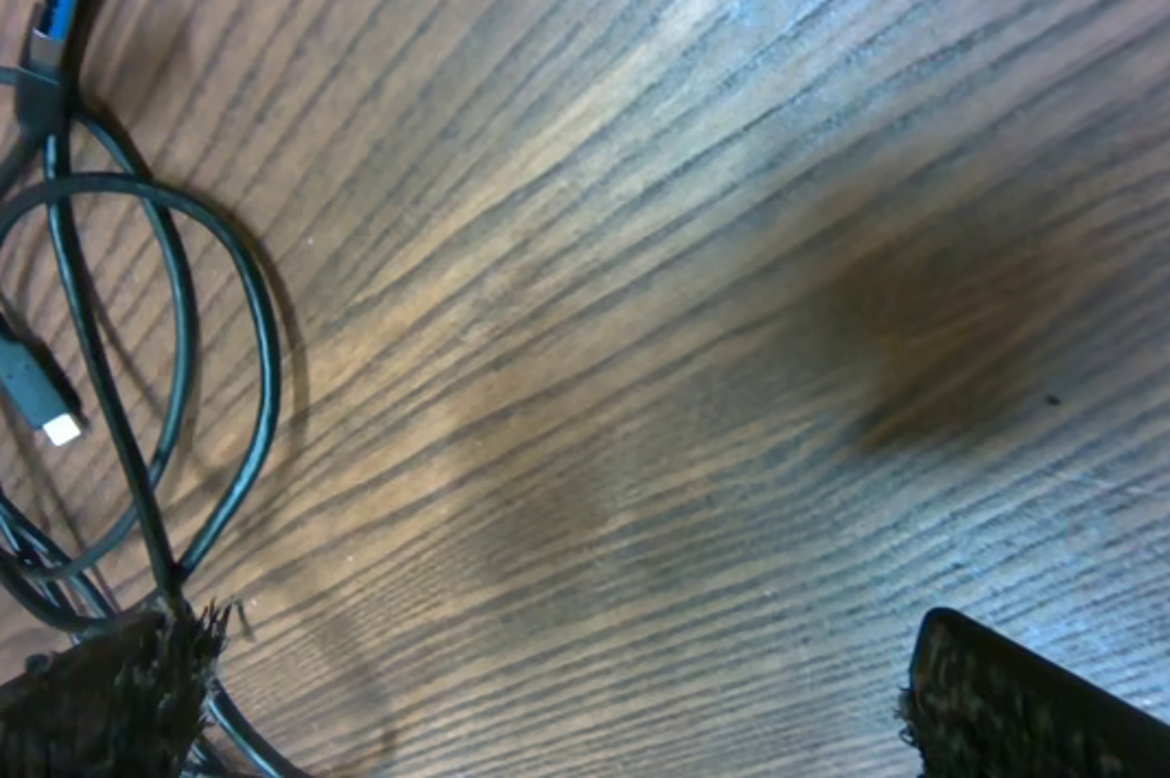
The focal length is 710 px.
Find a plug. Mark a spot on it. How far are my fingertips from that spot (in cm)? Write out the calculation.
Where the fingertips would meet: pixel (569, 641), depth ≈ 9.5 cm
Plug: pixel (31, 376), depth ≈ 19.9 cm
Forward = object depth - fingertip depth = 19.9 - 9.5 = 10.4 cm
Right of the fingertips ≈ -15.3 cm
Down from the fingertips ≈ -3.6 cm
Distance = √(forward² + right² + down²) = √(10.4² + (-15.3)² + (-3.6)²) = 18.8 cm
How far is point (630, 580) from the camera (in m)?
0.151
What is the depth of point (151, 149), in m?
0.166
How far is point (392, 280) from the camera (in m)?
0.152
